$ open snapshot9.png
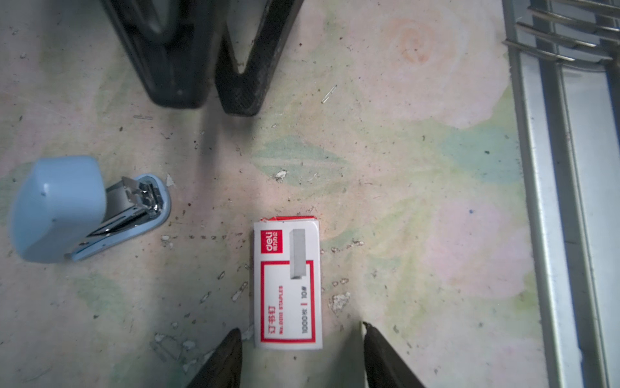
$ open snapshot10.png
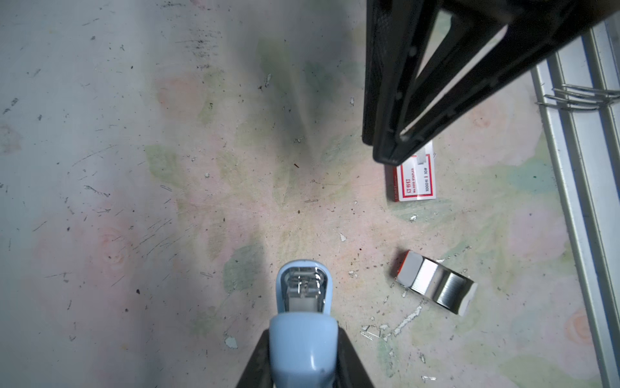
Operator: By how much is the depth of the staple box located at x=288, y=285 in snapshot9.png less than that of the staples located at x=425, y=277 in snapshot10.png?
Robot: 8.7 centimetres
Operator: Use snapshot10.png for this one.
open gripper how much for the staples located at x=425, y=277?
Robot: About 2.9 centimetres
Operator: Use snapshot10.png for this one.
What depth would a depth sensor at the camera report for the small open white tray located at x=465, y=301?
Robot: About 17.4 centimetres
